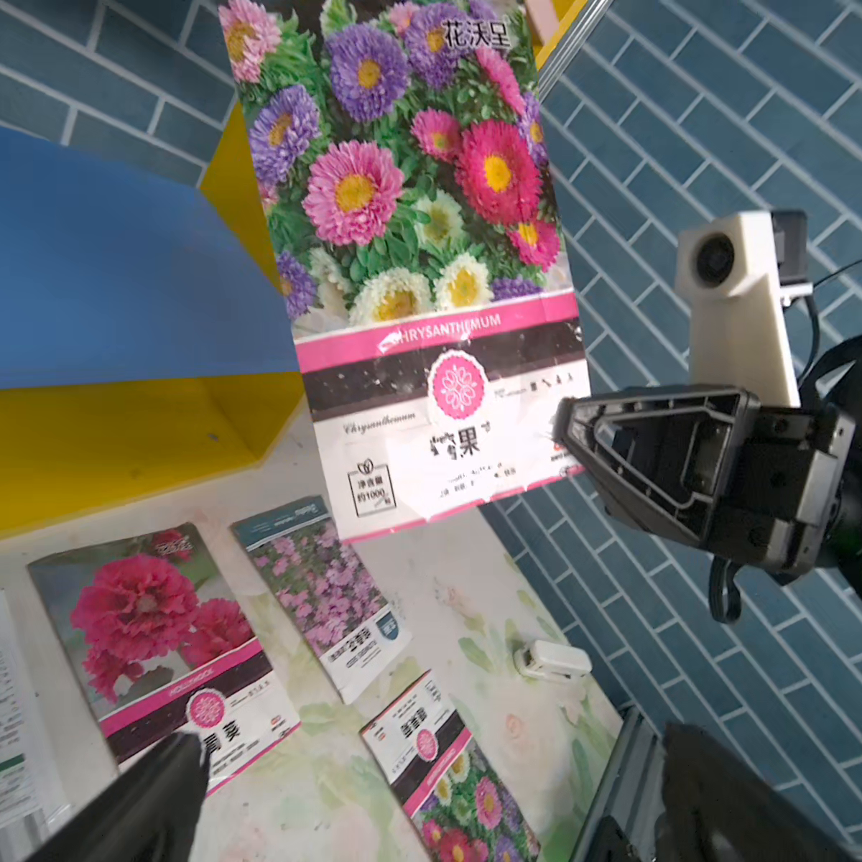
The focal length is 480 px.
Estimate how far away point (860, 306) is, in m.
0.531
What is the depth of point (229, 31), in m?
0.164
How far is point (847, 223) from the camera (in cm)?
53.3
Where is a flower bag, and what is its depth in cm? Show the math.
Location: (391, 105)
Edge pixels: (278, 273), (556, 212)
Size in the image = √((556 − 278)² + (273 − 212)²) = 285 px
Actual size ≈ 11.2 cm
Distance = focal length × actual size / size in the image = 480 × 11.2 / 285 = 18.9 cm
